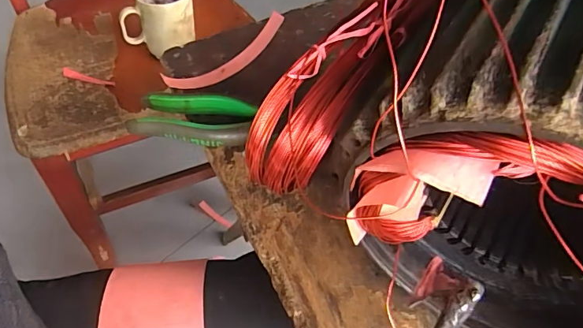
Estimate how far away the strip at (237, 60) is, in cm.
43.0
